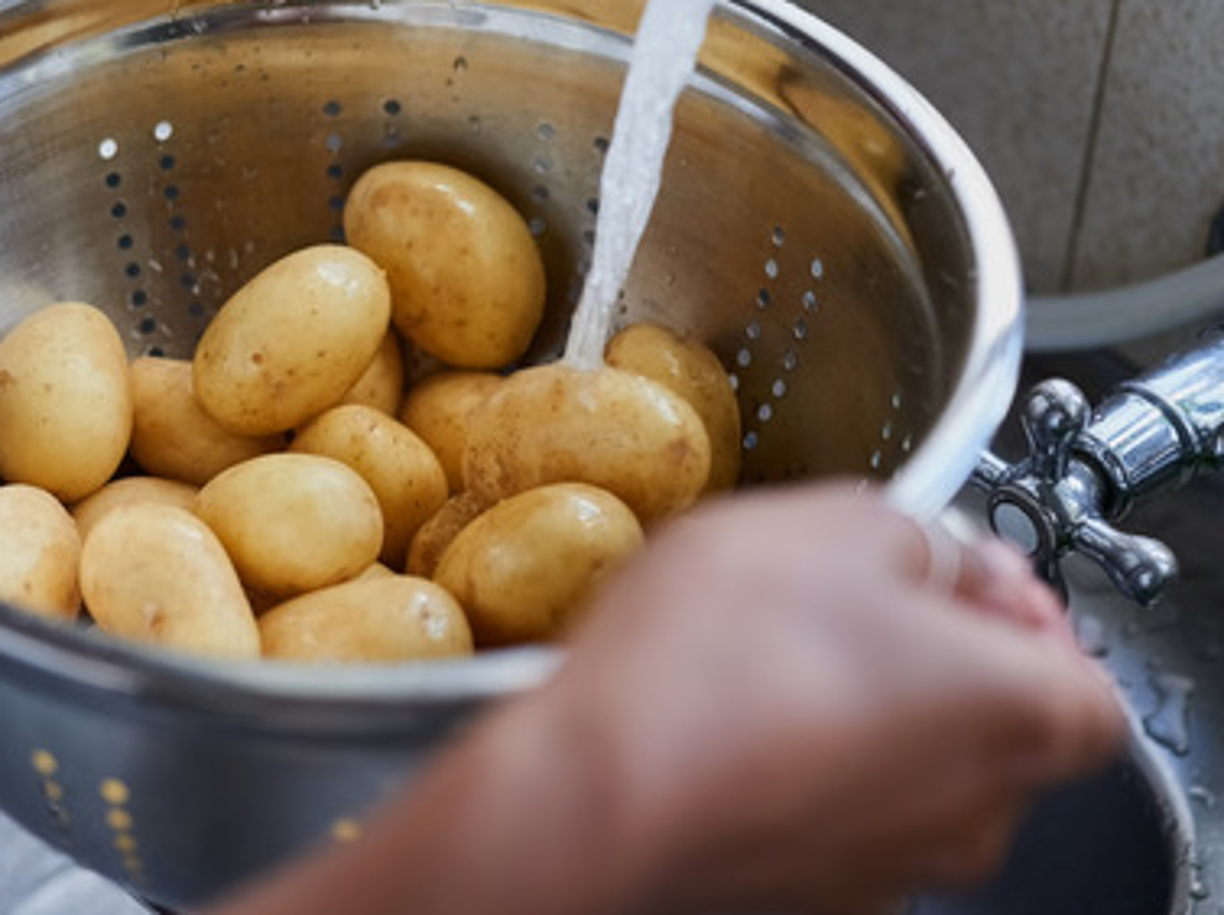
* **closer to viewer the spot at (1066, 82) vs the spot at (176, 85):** The spot at (176, 85)
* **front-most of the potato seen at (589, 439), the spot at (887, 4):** The potato seen at (589, 439)
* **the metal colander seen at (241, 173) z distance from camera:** 74.2 cm
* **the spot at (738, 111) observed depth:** 68.7 cm
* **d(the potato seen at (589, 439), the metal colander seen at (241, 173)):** 12.5 cm
